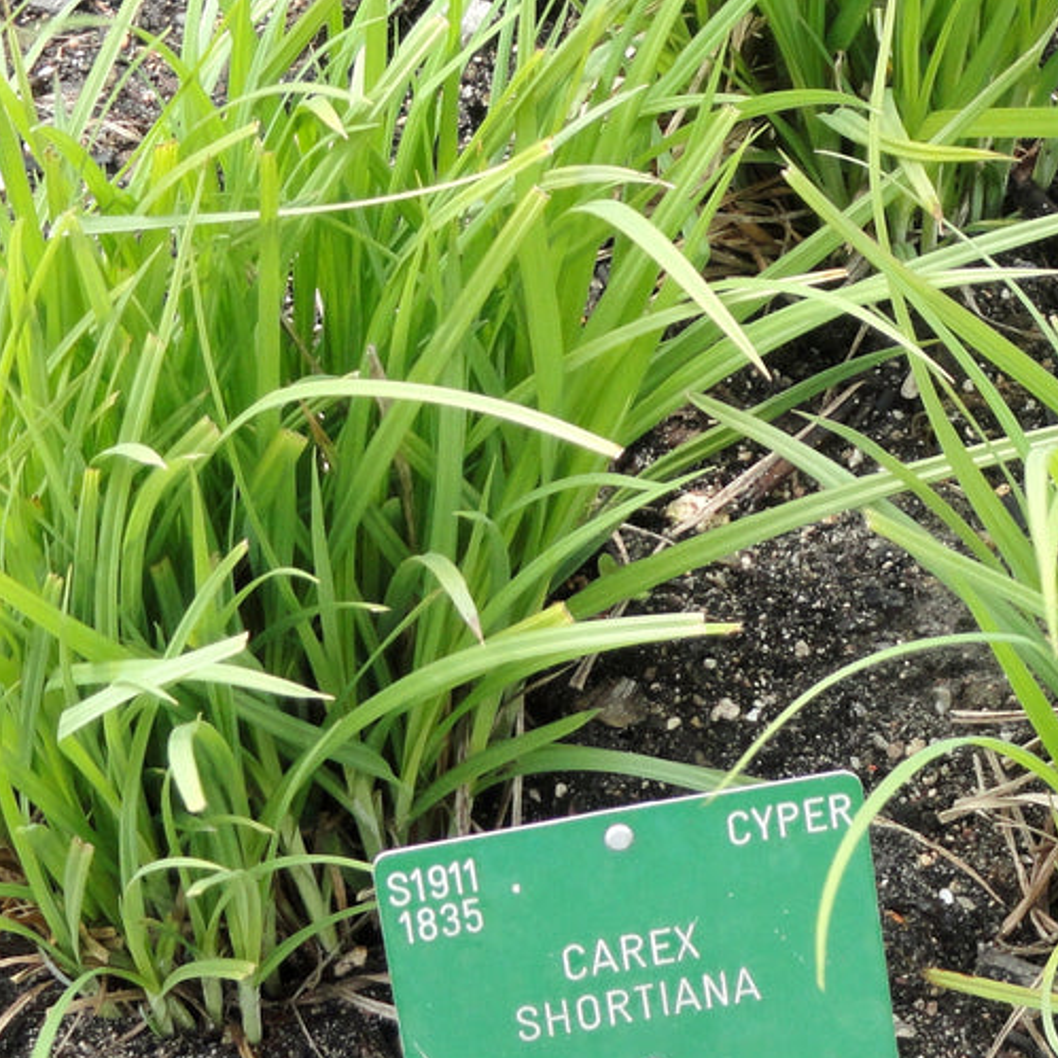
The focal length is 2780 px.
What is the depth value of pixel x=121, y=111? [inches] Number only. 32.6
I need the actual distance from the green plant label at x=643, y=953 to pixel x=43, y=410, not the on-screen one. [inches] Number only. 6.4
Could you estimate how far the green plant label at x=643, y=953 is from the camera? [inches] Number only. 22.2
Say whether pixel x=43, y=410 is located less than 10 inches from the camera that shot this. Nope.
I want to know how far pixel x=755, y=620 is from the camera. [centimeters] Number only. 68.9
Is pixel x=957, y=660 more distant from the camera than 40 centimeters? Yep.
